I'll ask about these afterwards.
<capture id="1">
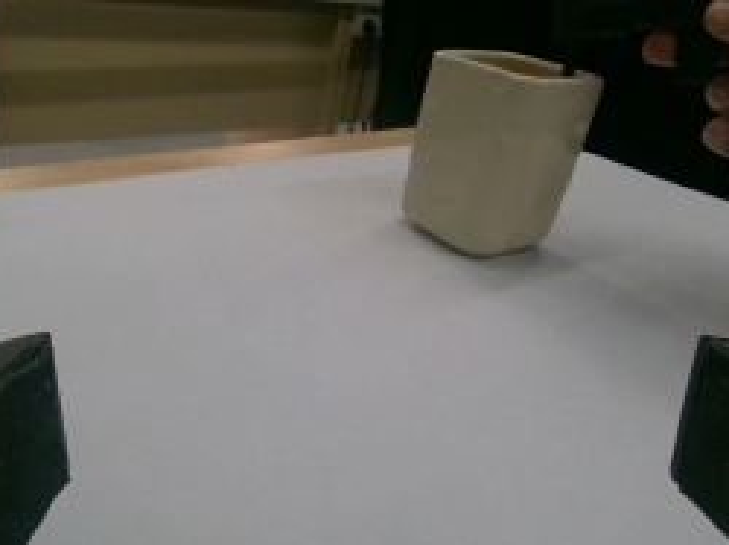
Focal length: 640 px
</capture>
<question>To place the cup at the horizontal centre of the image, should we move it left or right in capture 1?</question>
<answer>left</answer>
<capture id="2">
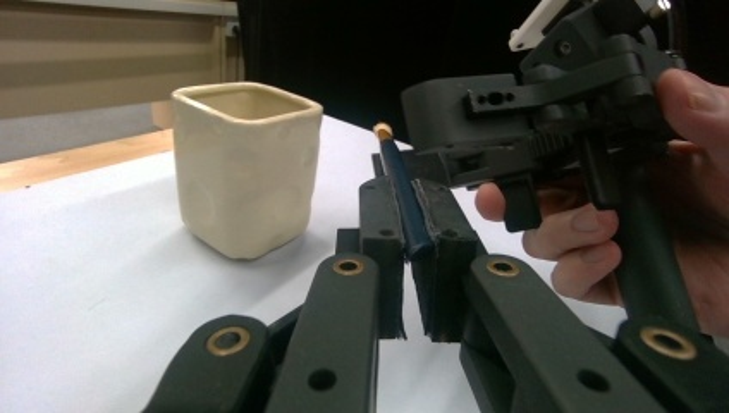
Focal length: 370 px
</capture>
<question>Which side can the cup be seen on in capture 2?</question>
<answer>left</answer>
